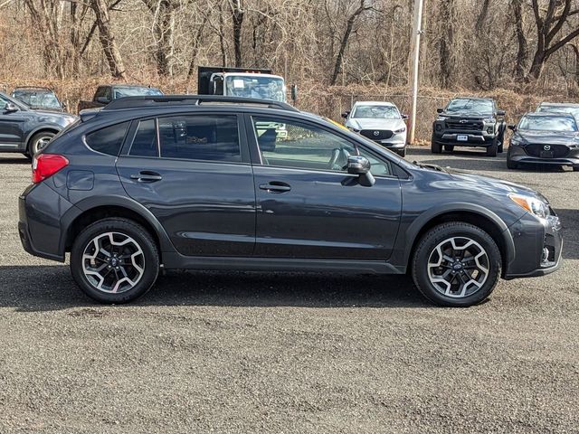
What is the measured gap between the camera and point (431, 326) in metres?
5.58

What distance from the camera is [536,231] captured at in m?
6.05

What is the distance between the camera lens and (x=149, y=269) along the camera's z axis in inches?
236

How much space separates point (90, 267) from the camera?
5992 millimetres

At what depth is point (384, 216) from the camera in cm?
596

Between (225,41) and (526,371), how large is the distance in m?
30.7

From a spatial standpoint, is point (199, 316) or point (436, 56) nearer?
point (199, 316)

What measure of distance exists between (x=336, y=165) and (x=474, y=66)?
36.9 m

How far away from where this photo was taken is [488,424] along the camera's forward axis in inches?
155

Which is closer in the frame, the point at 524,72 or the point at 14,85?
the point at 14,85

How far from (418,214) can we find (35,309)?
327 centimetres

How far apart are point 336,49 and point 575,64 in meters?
14.6

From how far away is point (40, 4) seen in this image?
1348 inches

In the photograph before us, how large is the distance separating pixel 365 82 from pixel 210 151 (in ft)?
118

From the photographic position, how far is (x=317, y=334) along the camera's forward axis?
17.6ft

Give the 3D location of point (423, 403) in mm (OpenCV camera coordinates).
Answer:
(785, 1092, 4184)

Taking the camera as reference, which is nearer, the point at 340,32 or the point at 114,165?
the point at 114,165

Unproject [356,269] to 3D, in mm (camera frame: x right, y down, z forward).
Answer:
(570, 448, 6055)

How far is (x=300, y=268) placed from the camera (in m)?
6.07

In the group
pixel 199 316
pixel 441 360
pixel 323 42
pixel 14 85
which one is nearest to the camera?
pixel 441 360

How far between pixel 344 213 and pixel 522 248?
1543 millimetres

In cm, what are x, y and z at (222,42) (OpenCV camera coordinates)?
(-308, -797, 3275)

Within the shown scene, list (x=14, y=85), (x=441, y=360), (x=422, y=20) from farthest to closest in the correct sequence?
(x=422, y=20), (x=14, y=85), (x=441, y=360)
